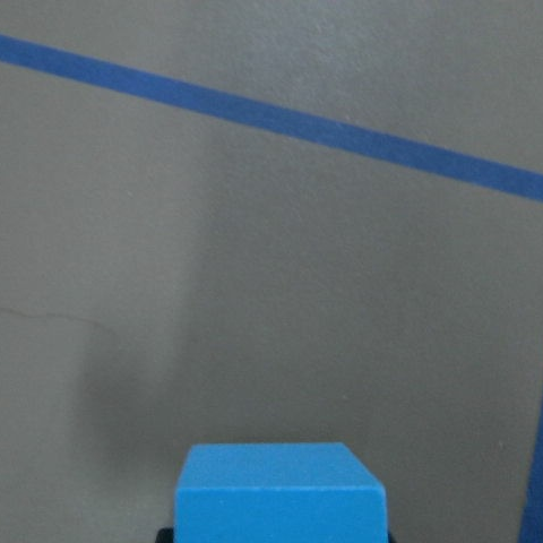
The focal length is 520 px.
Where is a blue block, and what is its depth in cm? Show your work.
Position in the image: (286, 492)
Opposite edges: (175, 493), (385, 493)
Size in the image = 385 - 175 = 210 px
Real size ≈ 5.0 cm
Depth = focal length · real size / size in the image = 520 · 5.0 / 210 = 12.4 cm
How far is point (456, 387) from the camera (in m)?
0.183
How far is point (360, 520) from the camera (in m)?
0.124
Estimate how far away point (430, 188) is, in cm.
19.1
